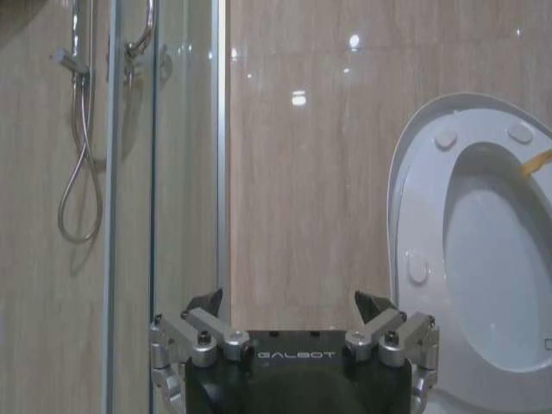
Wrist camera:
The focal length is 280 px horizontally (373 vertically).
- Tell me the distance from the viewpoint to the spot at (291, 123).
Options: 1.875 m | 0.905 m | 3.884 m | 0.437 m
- 0.905 m
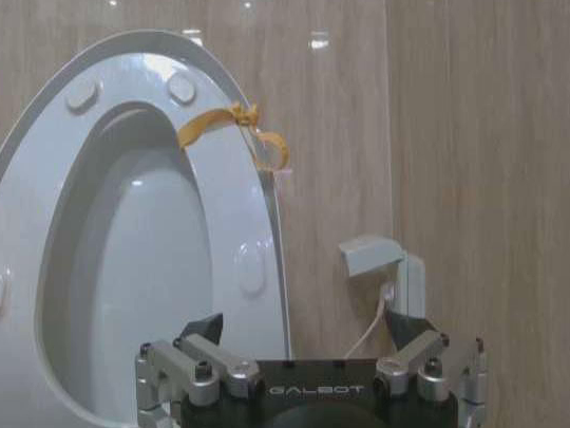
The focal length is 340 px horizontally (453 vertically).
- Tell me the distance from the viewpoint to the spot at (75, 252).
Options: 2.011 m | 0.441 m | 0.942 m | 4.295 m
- 0.441 m
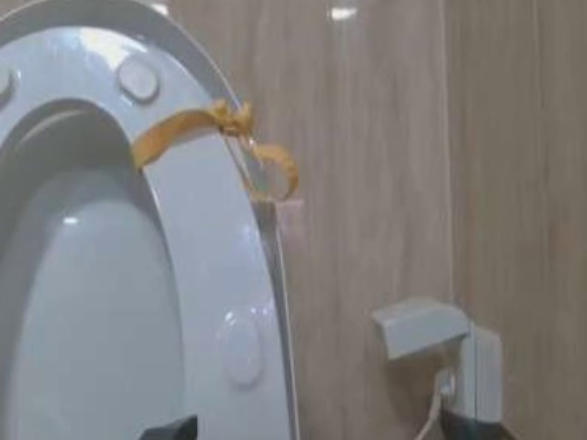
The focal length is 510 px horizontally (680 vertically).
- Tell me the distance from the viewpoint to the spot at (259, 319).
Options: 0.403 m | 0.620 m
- 0.403 m
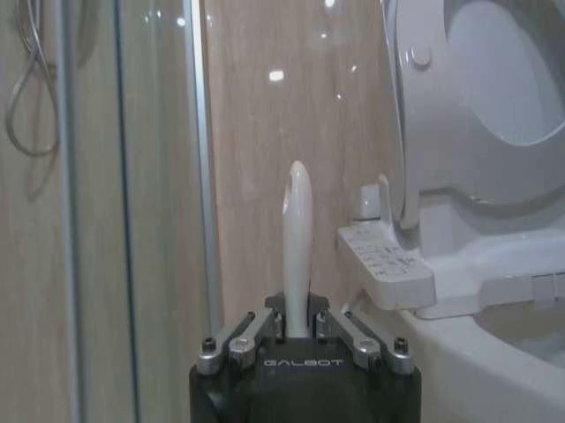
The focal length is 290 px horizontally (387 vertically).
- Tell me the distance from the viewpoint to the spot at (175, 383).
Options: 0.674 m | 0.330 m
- 0.674 m
